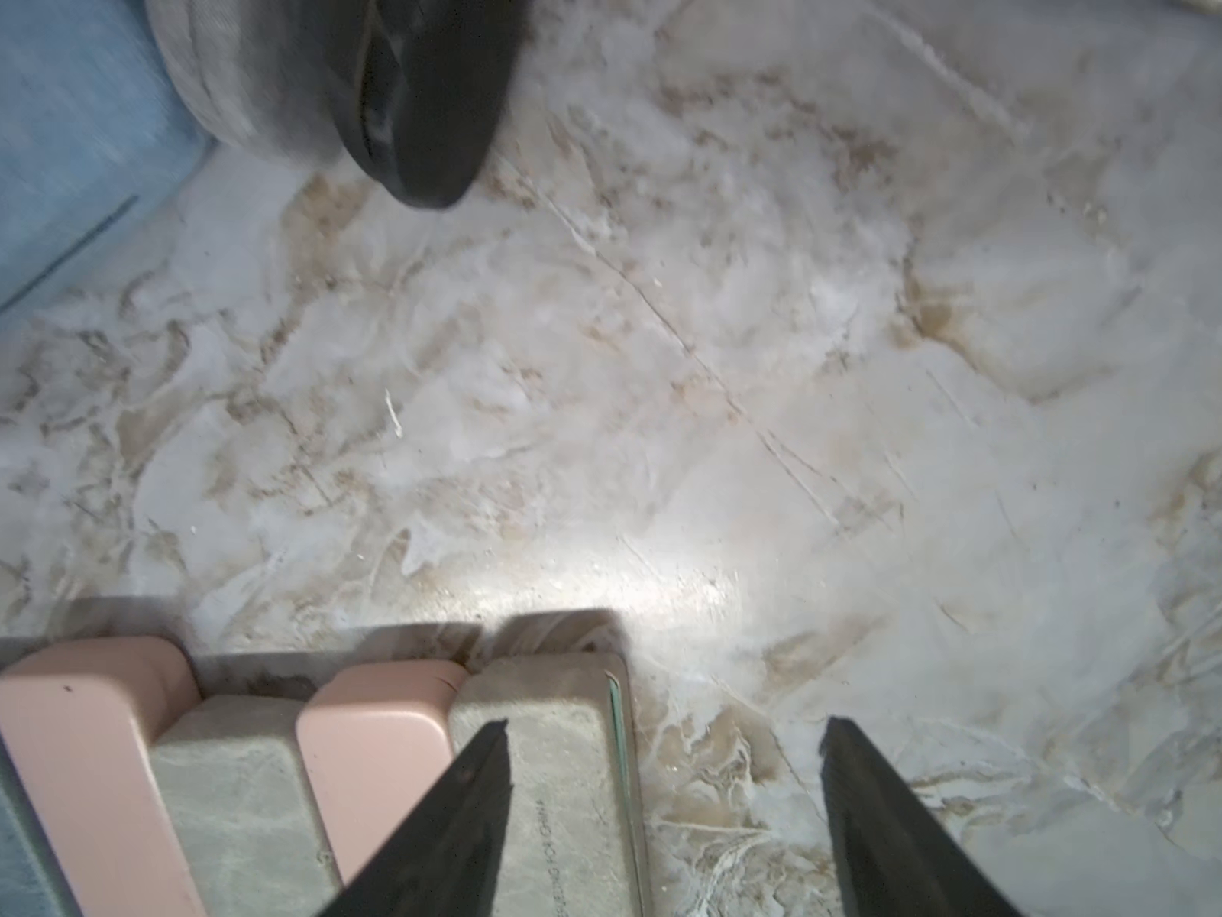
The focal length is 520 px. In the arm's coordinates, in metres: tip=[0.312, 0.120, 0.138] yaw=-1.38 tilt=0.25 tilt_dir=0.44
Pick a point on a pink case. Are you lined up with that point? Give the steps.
Pink case: pixel (372, 724)
Spot straight below the gripper: (692, 514)
Offset right in the image ≈ -0.131 m
Offset up in the image ≈ -0.079 m
Image right, in the arm's axes = (cos(yaw), sin(yaw)) = (cos(-1.38), sin(-1.38)) = (0.190, -0.982)
Image up, in the arm's axes = (-sin(yaw), cos(yaw)) = (0.982, 0.190)
Move = offset right × image right + offset up × image up = -0.131 × (0.190, -0.982) + (-0.079) × (0.982, 0.190) = (-0.102, 0.114) m
Target = tip + move = (0.312, 0.120) + (-0.102, 0.114) = (0.210, 0.234) m
Distance to move = √((-0.102)² + 0.114²) = 0.153 m
Lined up (within 0.02 m)? 0.153 ≥ 0.02, so no
